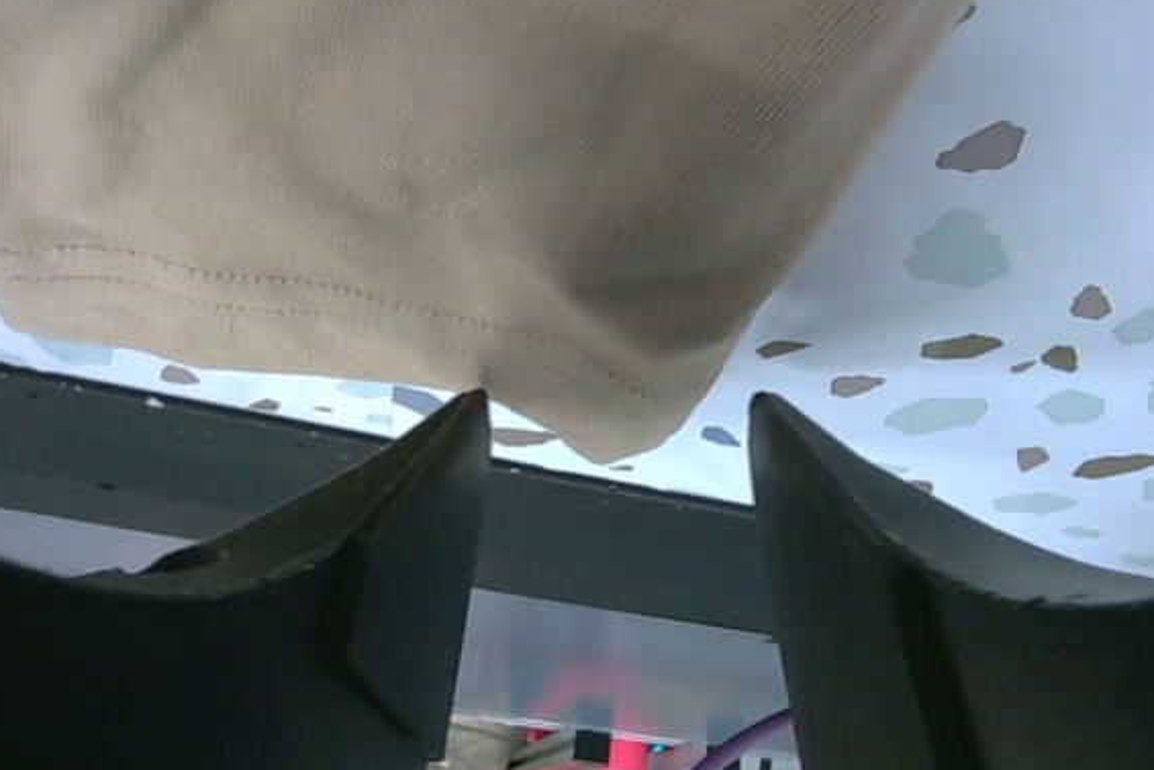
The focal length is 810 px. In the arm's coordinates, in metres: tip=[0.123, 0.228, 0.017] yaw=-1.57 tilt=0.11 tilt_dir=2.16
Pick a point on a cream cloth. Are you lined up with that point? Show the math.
Cream cloth: at (429, 97)
Spot straight below the gripper: (617, 408)
Offset right in the picture ≈ -0.023 m
Offset up in the picture ≈ 0.067 m
Picture right, in the arm's axes = (cos(yaw), sin(yaw)) = (cos(-1.57), sin(-1.57)) = (0.001, -1.000)
Picture up, in the arm's axes = (-sin(yaw), cos(yaw)) = (1.000, 0.001)
Move = offset right × picture right + offset up × picture up = -0.023 × (0.001, -1.000) + 0.067 × (1.000, 0.001) = (0.067, 0.023) m
Goal = tip + move = (0.123, 0.228) + (0.067, 0.023) = (0.190, 0.251) m
Distance to move = √(0.067² + 0.023²) = 0.071 m
Lined up (within 0.02 m)? 0.071 ≥ 0.02, so no
